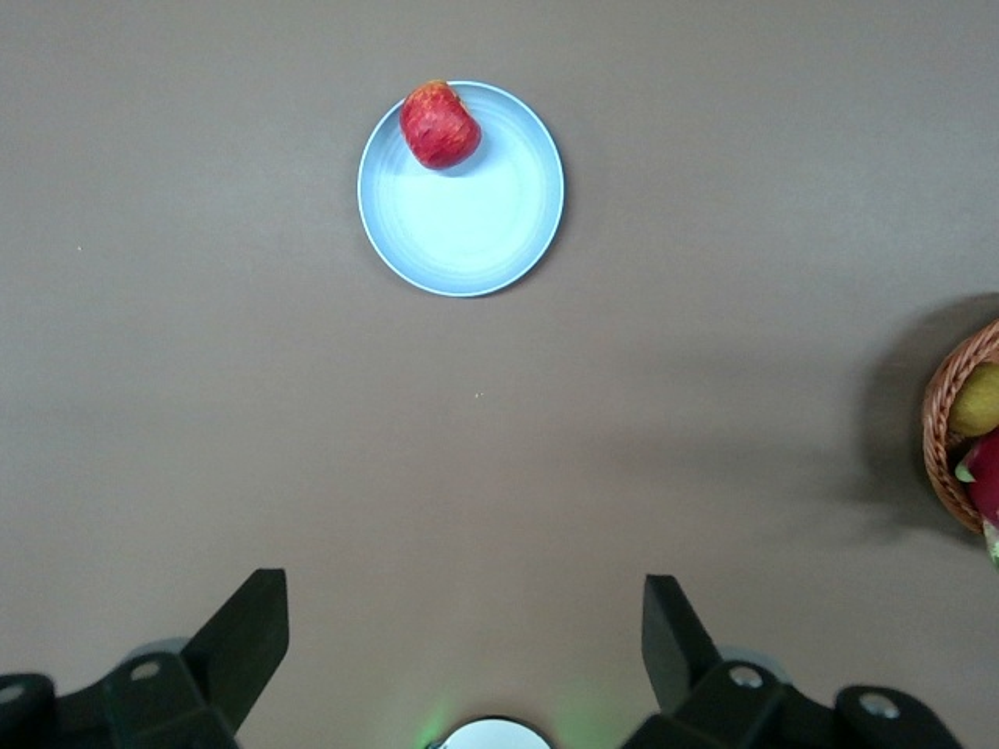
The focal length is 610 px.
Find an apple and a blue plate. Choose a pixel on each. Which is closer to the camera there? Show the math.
Apple: at (442, 133), depth ≈ 52.4 cm
Blue plate: at (462, 230), depth ≈ 59.8 cm
Comparison: 52.4 < 59.8
Closer to the camera: apple
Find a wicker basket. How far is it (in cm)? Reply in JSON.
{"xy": [945, 448], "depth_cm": 56.0}
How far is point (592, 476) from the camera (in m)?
0.64
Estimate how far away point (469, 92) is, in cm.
56.3
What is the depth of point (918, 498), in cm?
62.2
